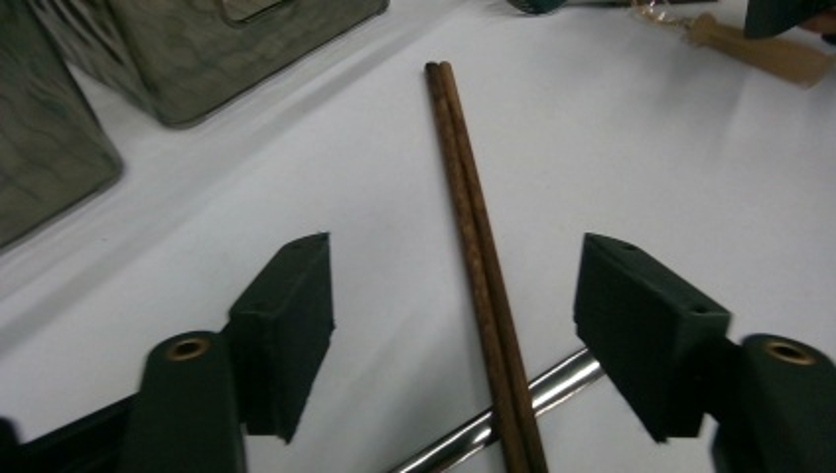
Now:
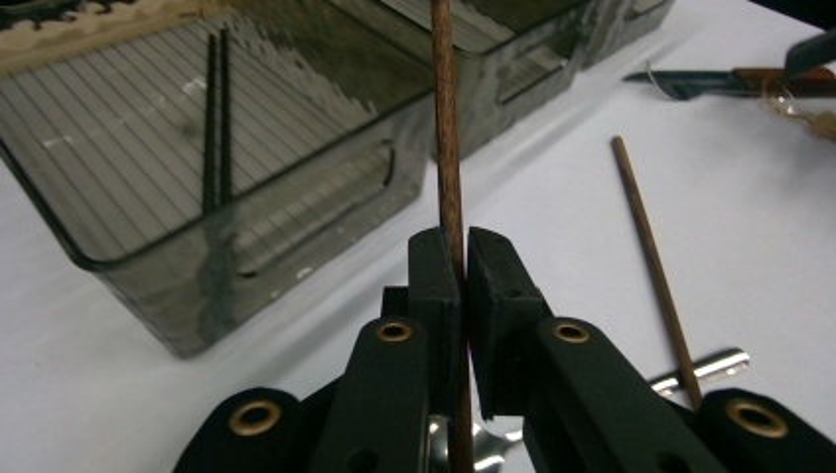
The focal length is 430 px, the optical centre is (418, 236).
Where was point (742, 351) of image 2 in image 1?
hidden
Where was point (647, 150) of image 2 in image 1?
[486, 77]
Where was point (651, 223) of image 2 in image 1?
[484, 172]
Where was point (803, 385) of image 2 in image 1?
hidden
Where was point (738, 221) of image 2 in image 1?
[601, 155]
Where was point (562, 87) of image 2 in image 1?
[374, 8]
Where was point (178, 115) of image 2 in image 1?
out of view
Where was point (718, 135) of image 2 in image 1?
[579, 50]
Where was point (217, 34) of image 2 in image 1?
out of view
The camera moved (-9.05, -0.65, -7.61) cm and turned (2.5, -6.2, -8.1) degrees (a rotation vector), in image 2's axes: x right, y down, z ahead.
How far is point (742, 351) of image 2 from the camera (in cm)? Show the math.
In image 1: hidden, so can't triangulate
Estimated depth ≈ 21.5 cm
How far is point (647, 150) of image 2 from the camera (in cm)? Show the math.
In image 1: (486, 77)
Lens distortion: small
With the camera's turn undone = (486, 77) rotated by (-2.5, 6.2, 8.1) degrees = (554, 109)
Disparity in x = 554 - 647 = -93 px
Pixels from centre = 554 - 418 = 136 px
Depth = (focal length · move right - pixels from centre · move ahead) / disparity = (430 · (-9.05) - 136 · (-7.61)) / (-93) = (-3891.5 - (-1034.96)) / (-93) = -2856.54 / (-93) = 30.7 cm
